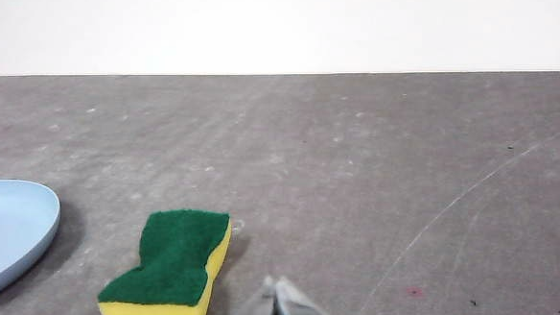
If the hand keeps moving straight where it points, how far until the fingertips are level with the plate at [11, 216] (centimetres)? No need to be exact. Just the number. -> 27
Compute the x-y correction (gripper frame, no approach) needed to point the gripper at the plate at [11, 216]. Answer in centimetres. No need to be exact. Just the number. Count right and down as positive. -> [-25, 9]
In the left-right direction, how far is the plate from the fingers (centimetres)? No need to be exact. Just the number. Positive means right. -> -25
